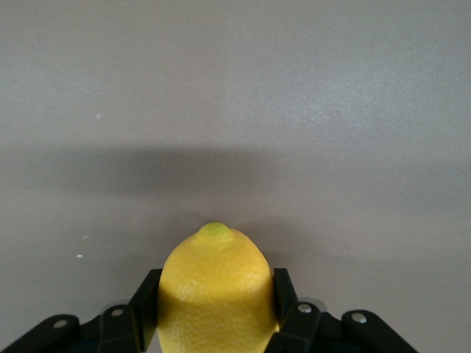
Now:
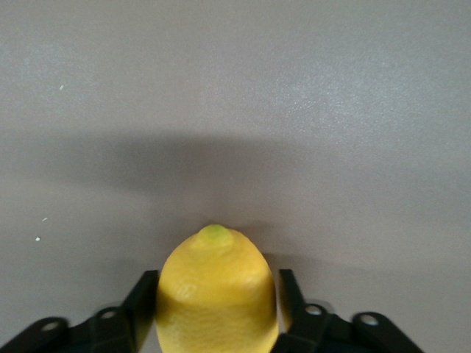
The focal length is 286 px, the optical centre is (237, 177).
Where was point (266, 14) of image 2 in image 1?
[284, 40]
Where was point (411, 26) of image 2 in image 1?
[416, 44]
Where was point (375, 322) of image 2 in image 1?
on the gripper
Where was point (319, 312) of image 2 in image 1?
on the gripper
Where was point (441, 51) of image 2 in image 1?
[445, 65]
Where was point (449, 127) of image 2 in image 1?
[457, 133]
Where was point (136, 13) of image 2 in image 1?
[165, 44]
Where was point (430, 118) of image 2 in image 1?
[439, 125]
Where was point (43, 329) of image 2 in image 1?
on the gripper
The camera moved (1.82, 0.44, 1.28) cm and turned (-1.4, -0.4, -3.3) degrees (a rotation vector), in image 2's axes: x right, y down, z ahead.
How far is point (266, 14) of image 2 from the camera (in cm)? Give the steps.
Match in image 1: (284, 40)
Lens distortion: small
Corrected for the turn = (284, 40) rotated by (1.4, 0.4, 3.3) degrees = (295, 34)
Shift in x = 295 - 266 = 29 px
Pixels from centre = 295 - 237 = 58 px
Depth = (focal length · move right - pixels from centre · move ahead) / shift = (286 · 1.82 - 58 · 1.28) / 29 = (520.52 - 74.24) / 29 = 446.28 / 29 = 15.4 cm
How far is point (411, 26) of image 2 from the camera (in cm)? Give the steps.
Match in image 1: (416, 44)
Lens distortion: small
Corrected for the turn = (416, 44) rotated by (1.4, 0.4, 3.3) degrees = (429, 46)
Shift in y = 46 - 26 = 20 px
Pixels from centre = 46 - 177 = -131 px
Depth = (focal length · move down - pixels from centre · move ahead) / shift = (286 · 0.44 - (-131) · 1.28) / 20 = (125.84 - (-167.68)) / 20 = 293.52 / 20 = 14.7 cm
